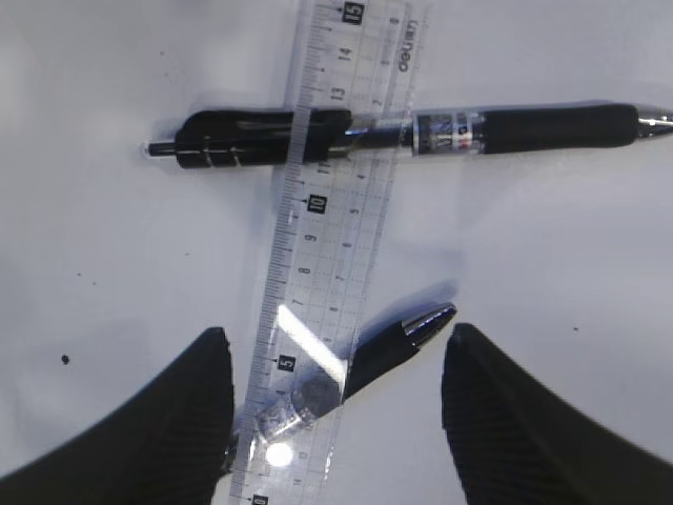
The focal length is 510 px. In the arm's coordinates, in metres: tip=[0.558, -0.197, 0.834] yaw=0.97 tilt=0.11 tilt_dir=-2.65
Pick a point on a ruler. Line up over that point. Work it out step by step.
Ruler: pixel (355, 60)
Spot straight below the gripper: (341, 283)
Offset right in the picture ≈ 0.003 m
Offset up in the picture ≈ 0.060 m
Picture right, in the arm's axes = (cos(yaw), sin(yaw)) = (cos(0.97), sin(0.97)) = (0.565, 0.825)
Picture up, in the arm's axes = (-sin(yaw), cos(yaw)) = (-0.825, 0.565)
Move = offset right * picture right + offset up * picture up = 0.003 * (0.565, 0.825) + 0.060 * (-0.825, 0.565) = (-0.048, 0.036) m
Target = tip + move = (0.558, -0.197) + (-0.048, 0.036) = (0.510, -0.161) m
Length of the move = sqrt((-0.048)^2 + 0.036^2) = 0.060 m
Lined up before the move (within 0.02 m)? 0.060 >= 0.02, so no
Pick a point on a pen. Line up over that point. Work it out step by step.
Pen: pixel (216, 137)
Spot straight below the gripper: (341, 283)
Offset right in the picture ≈ -0.036 m
Offset up in the picture ≈ 0.040 m
Picture right, in the arm's axes = (cos(yaw), sin(yaw)) = (cos(0.97), sin(0.97)) = (0.565, 0.825)
Picture up, in the arm's axes = (-sin(yaw), cos(yaw)) = (-0.825, 0.565)
Move = offset right * picture right + offset up * picture up = -0.036 * (0.565, 0.825) + 0.040 * (-0.825, 0.565) = (-0.053, -0.007) m
Target = tip + move = (0.558, -0.197) + (-0.053, -0.007) = (0.505, -0.204) m
Length of the move = sqrt((-0.053)^2 + (-0.007)^2) = 0.053 m
Lined up before the move (within 0.02 m)? 0.053 >= 0.02, so no
